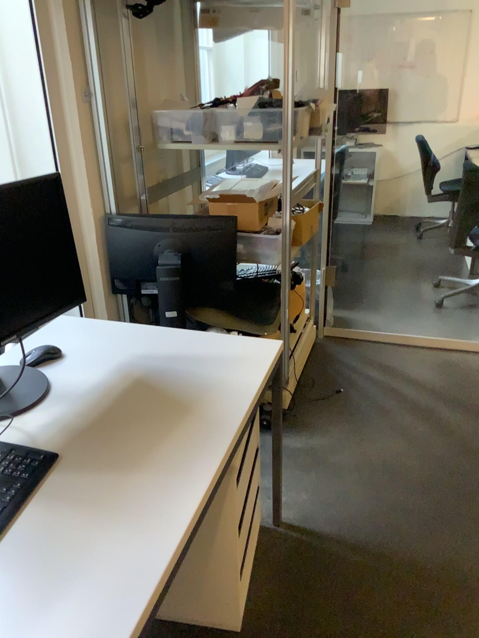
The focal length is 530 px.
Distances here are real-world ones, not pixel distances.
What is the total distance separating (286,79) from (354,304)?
1.99 m

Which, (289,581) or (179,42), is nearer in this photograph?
(289,581)

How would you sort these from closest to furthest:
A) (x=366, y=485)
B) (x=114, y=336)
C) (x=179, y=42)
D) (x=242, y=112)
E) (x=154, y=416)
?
(x=154, y=416)
(x=114, y=336)
(x=366, y=485)
(x=242, y=112)
(x=179, y=42)

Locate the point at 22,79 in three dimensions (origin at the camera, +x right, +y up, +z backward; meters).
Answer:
(-0.82, 0.89, -2.01)

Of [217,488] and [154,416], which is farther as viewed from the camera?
[217,488]

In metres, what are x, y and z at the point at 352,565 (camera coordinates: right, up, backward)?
(0.37, -0.82, -1.72)

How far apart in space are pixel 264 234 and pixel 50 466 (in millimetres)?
1546

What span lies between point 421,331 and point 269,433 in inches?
70.7

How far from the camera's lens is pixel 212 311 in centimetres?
244

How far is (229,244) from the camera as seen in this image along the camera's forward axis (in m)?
2.30

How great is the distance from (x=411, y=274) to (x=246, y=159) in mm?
1998

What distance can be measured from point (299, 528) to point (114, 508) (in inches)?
41.1

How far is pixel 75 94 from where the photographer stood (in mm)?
1990

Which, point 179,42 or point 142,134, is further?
point 179,42

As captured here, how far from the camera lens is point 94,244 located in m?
2.25

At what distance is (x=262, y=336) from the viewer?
230 centimetres

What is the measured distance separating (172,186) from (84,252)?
782 millimetres

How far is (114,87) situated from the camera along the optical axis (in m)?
2.16

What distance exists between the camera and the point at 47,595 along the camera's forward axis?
0.83m

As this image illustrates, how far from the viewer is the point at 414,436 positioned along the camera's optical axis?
233 cm

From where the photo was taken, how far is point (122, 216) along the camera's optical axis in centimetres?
226

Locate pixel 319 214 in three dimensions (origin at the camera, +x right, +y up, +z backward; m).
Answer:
(0.45, 0.54, -2.93)

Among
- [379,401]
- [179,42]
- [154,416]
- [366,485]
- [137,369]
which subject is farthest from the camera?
[179,42]
